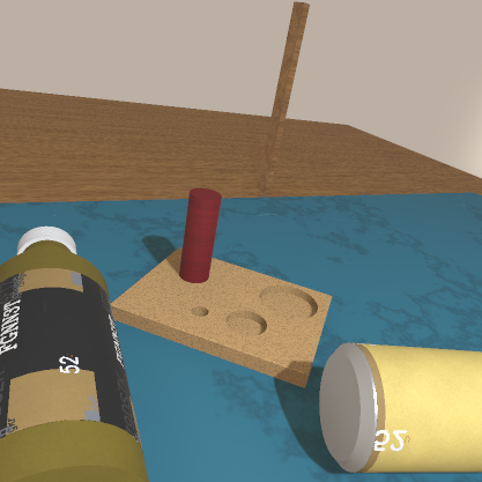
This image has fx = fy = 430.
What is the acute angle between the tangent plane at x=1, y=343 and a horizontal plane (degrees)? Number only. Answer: 31
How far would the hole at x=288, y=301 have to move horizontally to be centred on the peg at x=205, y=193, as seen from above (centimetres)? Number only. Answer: 6.6
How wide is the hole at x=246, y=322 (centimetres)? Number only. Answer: 2.5
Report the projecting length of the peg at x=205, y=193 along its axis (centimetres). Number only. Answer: 5.9
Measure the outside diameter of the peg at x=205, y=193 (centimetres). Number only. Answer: 2.0
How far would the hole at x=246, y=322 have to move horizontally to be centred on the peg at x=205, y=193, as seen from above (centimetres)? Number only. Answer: 5.8
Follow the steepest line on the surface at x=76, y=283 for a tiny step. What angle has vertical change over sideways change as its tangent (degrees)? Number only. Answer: 24
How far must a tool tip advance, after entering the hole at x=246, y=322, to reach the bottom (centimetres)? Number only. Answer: 0.6
